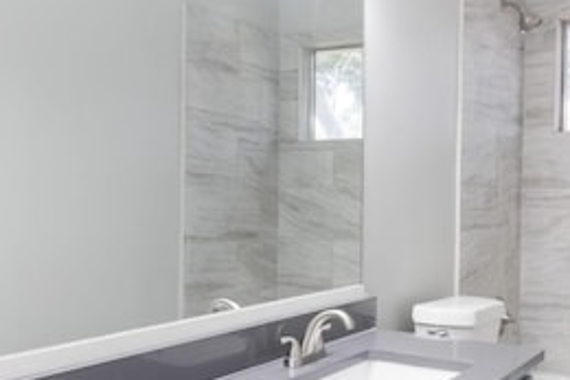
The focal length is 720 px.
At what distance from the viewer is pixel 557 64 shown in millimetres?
3577

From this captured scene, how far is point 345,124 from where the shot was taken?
2282mm

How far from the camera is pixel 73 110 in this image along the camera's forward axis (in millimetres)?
1503

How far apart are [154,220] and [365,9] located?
1.11m

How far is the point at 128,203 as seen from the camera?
1.61 m

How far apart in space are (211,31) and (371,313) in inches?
39.9

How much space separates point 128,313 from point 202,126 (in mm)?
495

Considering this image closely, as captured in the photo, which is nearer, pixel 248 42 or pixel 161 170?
pixel 161 170

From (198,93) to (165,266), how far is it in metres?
0.43

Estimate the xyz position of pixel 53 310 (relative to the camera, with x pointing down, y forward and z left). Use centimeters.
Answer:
(23, 144, 43)

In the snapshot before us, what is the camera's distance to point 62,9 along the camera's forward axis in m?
1.49

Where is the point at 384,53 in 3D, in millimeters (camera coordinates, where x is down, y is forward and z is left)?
(-463, 2483, -349)

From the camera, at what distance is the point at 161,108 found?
1690 mm

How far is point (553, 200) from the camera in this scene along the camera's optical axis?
352 cm

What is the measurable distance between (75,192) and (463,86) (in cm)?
192

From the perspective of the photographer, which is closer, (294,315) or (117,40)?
(117,40)

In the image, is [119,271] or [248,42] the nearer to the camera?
[119,271]

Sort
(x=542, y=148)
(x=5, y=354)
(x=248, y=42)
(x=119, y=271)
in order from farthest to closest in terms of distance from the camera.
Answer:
(x=542, y=148)
(x=248, y=42)
(x=119, y=271)
(x=5, y=354)

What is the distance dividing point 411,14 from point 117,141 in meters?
1.41

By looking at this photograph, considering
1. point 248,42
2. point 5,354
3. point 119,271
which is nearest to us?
point 5,354

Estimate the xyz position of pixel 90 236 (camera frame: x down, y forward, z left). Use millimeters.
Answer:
(98, 1534, 387)

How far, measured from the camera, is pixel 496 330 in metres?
2.61

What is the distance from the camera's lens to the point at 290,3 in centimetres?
212
